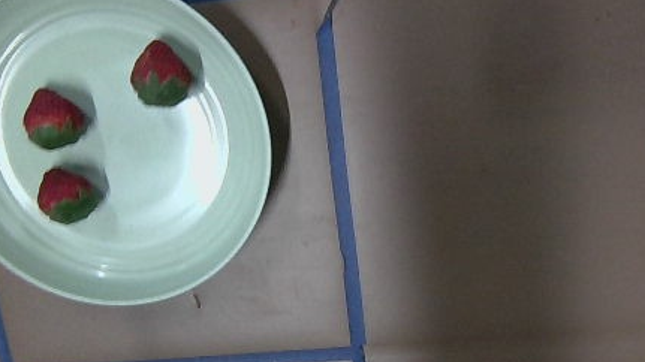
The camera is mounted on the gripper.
**Can I get the width of the strawberry located at (162, 78), in centimeters? Spell it out.**
Three centimetres.

